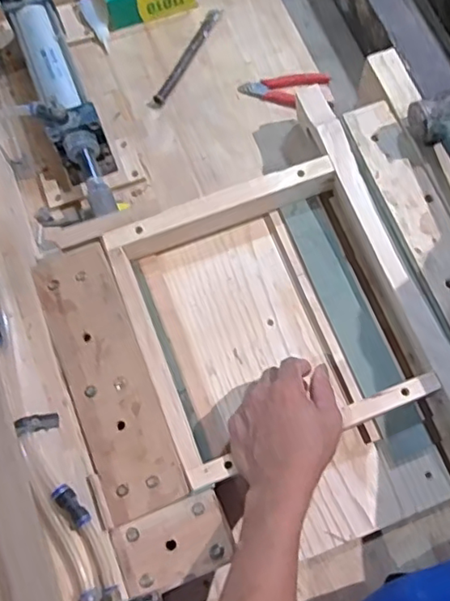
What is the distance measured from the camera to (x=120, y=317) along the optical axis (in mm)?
609

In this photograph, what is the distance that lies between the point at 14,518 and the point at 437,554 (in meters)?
0.415

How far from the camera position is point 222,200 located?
66.8 cm

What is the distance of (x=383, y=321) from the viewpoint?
0.647m

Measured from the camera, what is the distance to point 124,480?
1.800 feet

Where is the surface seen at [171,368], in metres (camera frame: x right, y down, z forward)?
(-0.058, 0.076, 0.632)

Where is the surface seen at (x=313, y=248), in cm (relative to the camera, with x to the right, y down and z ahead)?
(10.4, -6.0, 66.8)

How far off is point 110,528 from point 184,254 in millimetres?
313

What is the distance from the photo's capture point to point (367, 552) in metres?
0.579

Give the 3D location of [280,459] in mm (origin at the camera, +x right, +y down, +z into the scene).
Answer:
(49, 142, 501)

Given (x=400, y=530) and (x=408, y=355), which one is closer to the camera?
(x=400, y=530)

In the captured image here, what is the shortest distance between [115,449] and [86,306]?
0.153 m

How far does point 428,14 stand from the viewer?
819 millimetres

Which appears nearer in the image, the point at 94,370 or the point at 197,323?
the point at 94,370

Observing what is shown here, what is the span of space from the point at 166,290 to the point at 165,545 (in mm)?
279

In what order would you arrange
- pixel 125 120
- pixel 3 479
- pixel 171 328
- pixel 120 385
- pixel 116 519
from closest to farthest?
pixel 3 479 < pixel 116 519 < pixel 120 385 < pixel 171 328 < pixel 125 120

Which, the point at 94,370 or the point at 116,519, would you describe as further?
the point at 94,370

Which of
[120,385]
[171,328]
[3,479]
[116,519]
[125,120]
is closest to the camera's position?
[3,479]

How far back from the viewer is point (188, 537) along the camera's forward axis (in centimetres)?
51.7

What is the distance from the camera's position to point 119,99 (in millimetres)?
787

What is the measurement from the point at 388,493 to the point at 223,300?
0.919 ft

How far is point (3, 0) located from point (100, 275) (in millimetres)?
377

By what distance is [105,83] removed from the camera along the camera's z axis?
2.603 feet
